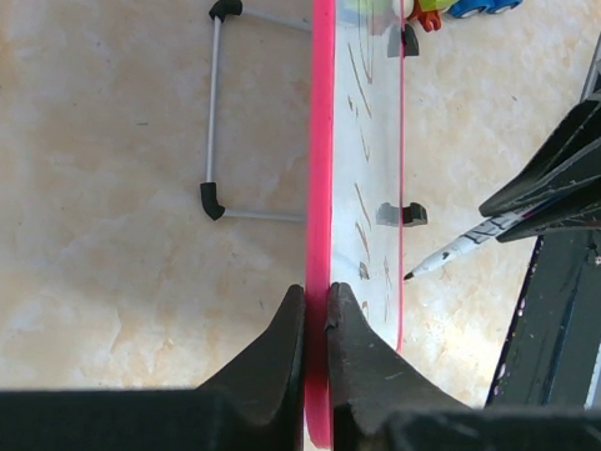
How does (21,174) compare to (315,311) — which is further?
(21,174)

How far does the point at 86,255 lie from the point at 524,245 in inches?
15.33

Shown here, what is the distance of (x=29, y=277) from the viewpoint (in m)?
0.313

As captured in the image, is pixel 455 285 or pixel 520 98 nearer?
pixel 455 285

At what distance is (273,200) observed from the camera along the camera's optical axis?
390mm

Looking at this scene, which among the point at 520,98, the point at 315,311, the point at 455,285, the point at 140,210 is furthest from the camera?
the point at 520,98

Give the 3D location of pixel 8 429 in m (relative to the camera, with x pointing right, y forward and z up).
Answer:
(-0.018, 0.033, -0.012)

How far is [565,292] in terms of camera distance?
0.526 meters

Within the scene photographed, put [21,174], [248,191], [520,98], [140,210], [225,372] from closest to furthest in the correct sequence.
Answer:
[225,372] → [21,174] → [140,210] → [248,191] → [520,98]

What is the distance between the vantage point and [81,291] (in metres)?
0.325

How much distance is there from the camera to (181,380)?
34.6 centimetres

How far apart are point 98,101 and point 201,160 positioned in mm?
74

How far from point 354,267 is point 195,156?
21.7cm

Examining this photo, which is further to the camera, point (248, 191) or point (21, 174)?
point (248, 191)

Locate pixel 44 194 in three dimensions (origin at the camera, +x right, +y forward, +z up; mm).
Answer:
(-150, 322, 18)

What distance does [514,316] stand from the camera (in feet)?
1.624

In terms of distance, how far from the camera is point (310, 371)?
3.42 inches

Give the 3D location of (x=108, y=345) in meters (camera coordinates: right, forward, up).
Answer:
(-0.116, 0.328, -0.072)

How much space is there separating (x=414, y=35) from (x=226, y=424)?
46.6 centimetres

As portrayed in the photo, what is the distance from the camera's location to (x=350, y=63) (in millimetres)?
170

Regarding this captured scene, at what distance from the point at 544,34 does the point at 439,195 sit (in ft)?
0.804

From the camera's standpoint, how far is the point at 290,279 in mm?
390

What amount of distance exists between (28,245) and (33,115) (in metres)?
0.077
